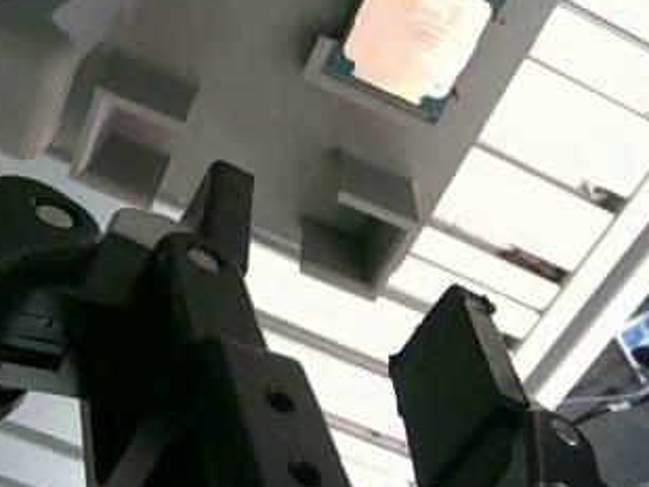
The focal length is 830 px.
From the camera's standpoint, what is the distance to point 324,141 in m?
0.337

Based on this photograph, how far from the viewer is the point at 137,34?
1.039 feet

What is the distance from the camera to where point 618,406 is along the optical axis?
1.421 metres

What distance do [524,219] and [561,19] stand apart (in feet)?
0.273

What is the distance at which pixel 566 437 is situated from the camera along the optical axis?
120 millimetres

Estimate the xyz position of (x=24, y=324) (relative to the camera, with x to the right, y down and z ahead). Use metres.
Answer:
(-0.037, 0.010, 0.101)

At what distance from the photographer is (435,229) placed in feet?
1.193

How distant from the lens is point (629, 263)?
372 mm

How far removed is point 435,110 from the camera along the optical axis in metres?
0.319

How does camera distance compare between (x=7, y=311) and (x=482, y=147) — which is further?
(x=482, y=147)

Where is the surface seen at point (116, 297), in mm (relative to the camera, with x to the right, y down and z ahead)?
(-27, 7, 107)

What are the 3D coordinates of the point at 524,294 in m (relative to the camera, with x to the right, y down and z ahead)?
(0.090, 0.024, 0.379)

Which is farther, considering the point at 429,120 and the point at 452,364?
the point at 429,120

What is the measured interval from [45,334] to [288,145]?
24.1cm

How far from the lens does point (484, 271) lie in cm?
37.3

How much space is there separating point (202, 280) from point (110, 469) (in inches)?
1.05

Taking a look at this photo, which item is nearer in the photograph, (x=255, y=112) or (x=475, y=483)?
(x=475, y=483)

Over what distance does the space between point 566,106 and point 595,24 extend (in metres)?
0.032

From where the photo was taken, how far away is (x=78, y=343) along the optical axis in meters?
0.106

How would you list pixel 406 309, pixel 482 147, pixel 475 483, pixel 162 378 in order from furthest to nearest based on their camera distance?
1. pixel 406 309
2. pixel 482 147
3. pixel 475 483
4. pixel 162 378

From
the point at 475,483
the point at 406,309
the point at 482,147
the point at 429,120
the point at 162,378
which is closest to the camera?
the point at 162,378

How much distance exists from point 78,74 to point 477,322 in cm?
23.2

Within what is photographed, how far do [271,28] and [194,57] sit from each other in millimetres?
32
